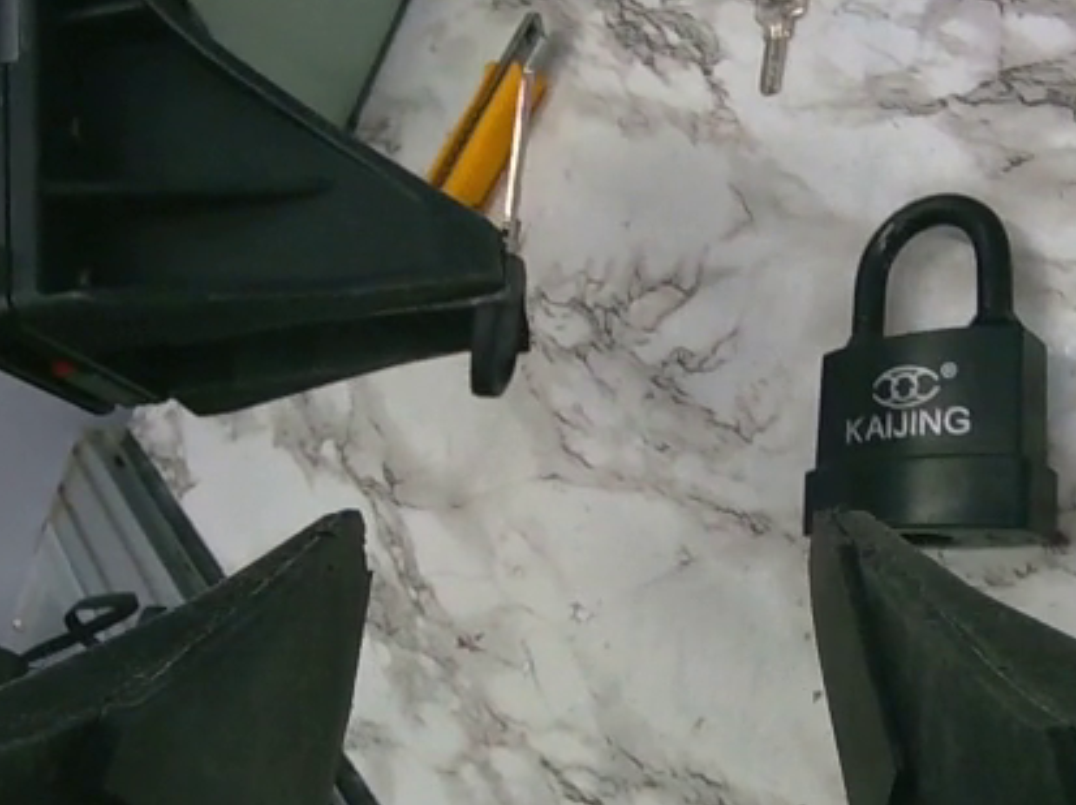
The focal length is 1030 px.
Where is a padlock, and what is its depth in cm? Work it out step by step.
Pixel: (934, 418)
Opposite edges: (824, 371), (1046, 371)
Span in the image = 1046 - 824 = 222 px
Real span ≈ 5.2 cm
Depth = focal length × real span / span in the image = 1030 × 5.2 / 222 = 24.1 cm
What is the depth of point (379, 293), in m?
0.188
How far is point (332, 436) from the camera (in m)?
0.458
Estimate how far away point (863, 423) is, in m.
0.243
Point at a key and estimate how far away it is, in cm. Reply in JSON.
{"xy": [777, 9], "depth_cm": 32.6}
